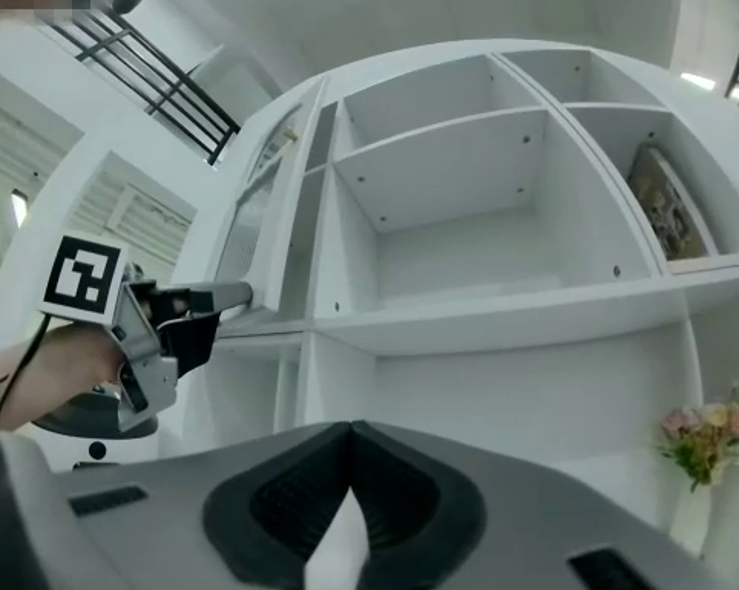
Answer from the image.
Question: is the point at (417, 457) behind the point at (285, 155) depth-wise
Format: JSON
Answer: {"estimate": false}

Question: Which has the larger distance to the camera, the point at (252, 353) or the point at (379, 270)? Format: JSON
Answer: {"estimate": "point at (379, 270)"}

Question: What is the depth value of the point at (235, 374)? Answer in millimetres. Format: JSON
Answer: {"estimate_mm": 431}

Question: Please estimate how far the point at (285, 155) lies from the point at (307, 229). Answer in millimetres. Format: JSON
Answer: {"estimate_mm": 246}

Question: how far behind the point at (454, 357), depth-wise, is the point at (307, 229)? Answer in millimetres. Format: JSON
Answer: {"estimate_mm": 147}

